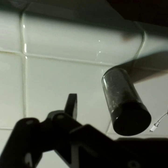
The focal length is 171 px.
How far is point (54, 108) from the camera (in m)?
0.29
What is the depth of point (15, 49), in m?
0.22
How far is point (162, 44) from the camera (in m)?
0.24
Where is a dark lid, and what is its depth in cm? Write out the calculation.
Location: (132, 120)
Edge pixels: (112, 122), (150, 114)
Size in pixels = √((150 - 112)² + (122 - 114)²) = 39 px
Actual size ≈ 4.3 cm
Depth = focal length · actual size / size in pixels = 171 · 4.3 / 39 = 18.9 cm
